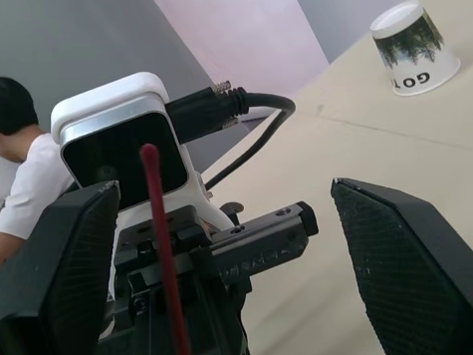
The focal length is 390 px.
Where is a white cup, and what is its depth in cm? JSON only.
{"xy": [419, 63], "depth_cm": 44.9}
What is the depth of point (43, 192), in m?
1.060
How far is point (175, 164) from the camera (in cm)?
15.3
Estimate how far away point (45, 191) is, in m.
1.064
